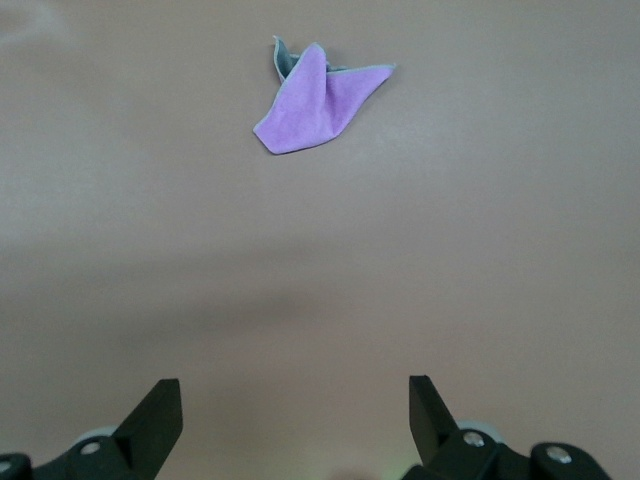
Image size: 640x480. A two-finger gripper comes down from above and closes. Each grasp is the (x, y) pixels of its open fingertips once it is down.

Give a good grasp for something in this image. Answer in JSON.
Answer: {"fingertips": [[273, 71], [328, 70]]}

